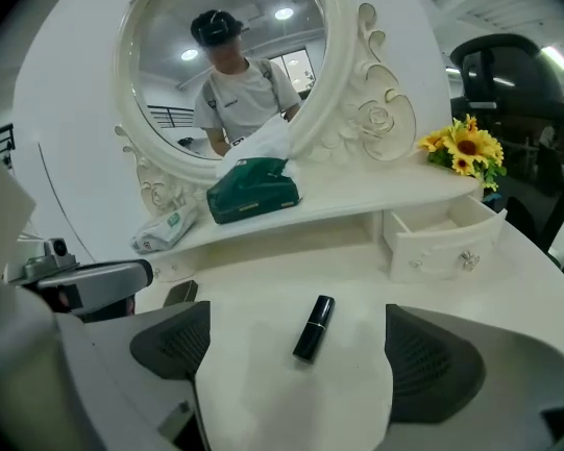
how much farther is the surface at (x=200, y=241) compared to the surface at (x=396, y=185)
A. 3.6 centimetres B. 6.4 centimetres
B. 6.4 centimetres
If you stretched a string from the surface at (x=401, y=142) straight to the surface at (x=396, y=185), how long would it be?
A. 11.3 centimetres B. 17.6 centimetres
A. 11.3 centimetres
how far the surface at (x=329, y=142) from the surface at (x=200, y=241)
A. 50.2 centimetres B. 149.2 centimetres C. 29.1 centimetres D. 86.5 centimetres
C. 29.1 centimetres
